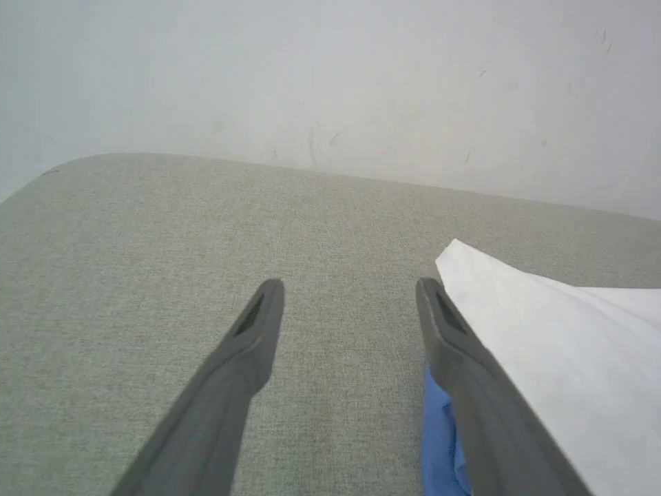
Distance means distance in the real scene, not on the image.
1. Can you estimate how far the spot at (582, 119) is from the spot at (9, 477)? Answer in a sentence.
The spot at (9, 477) and the spot at (582, 119) are 73.2 centimetres apart.
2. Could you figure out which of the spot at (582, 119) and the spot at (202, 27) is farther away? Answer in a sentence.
Of the spot at (582, 119) and the spot at (202, 27), the more remote from the camera is the spot at (582, 119).
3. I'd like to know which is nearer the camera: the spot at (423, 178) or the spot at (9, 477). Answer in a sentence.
Weighing the spot at (423, 178) against the spot at (9, 477) for camera distance, the nearer is the spot at (9, 477).
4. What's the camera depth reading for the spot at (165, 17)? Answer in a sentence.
Seen from the camera, the spot at (165, 17) lies at a depth of 42.3 centimetres.
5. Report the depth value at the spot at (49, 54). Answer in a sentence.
The spot at (49, 54) appears at a camera distance of 44.8 centimetres.
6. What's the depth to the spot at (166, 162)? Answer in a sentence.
The spot at (166, 162) has a depth from the camera of 39.7 centimetres.
